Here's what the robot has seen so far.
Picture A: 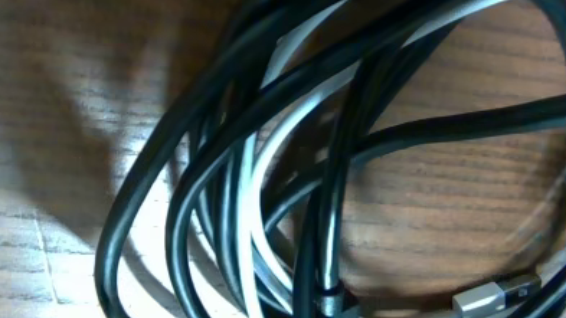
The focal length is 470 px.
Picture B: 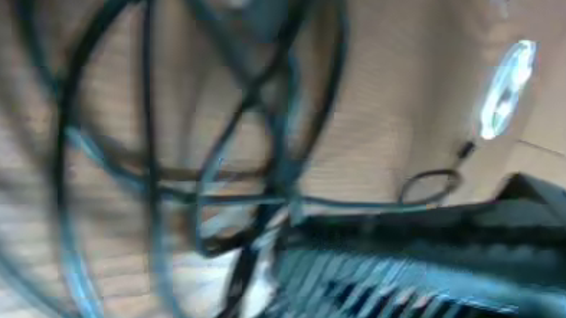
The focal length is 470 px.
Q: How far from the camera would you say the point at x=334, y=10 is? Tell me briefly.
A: It's roughly 22.9 cm from the lens.
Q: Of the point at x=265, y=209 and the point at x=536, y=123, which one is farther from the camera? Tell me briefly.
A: That's the point at x=536, y=123.
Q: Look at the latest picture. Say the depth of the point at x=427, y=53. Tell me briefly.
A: 35.6 cm from the camera.
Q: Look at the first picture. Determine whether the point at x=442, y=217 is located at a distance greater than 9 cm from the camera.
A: yes
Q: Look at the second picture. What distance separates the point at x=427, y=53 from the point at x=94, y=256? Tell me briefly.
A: About 28.3 cm, straight-line.
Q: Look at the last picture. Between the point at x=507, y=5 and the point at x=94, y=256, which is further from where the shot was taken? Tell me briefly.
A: The point at x=507, y=5 is further.
